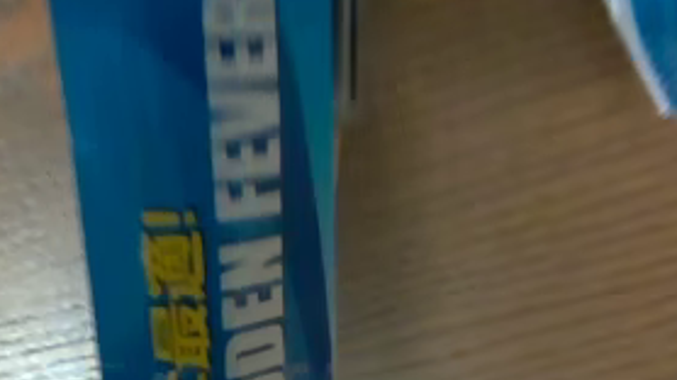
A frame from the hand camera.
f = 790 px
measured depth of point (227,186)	6.2 cm
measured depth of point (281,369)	6.9 cm
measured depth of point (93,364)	17.4 cm
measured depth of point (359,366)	18.4 cm
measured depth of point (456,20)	17.1 cm
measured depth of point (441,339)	18.6 cm
